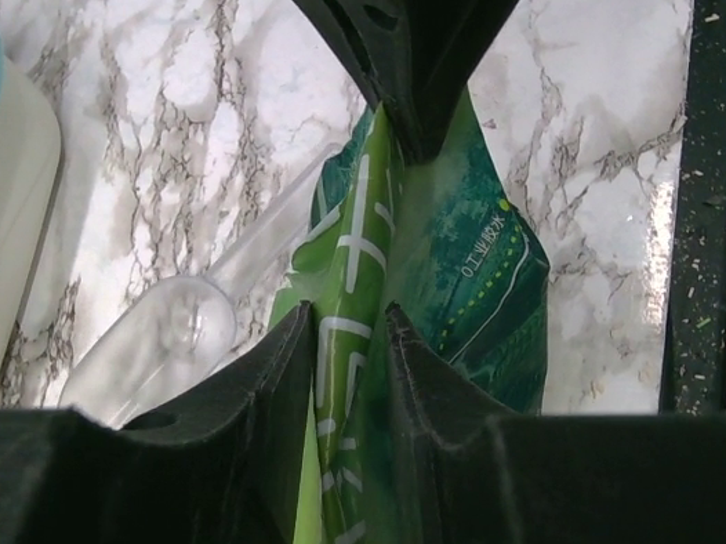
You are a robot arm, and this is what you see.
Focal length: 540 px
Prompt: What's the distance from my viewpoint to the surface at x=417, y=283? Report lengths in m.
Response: 0.185

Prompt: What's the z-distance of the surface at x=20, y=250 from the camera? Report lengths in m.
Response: 0.374

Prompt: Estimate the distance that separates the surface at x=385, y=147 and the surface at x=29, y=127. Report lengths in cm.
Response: 31.7

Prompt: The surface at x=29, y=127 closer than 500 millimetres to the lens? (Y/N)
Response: Y

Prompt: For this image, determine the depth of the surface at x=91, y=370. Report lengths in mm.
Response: 366

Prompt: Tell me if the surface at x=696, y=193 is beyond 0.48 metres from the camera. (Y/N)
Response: N

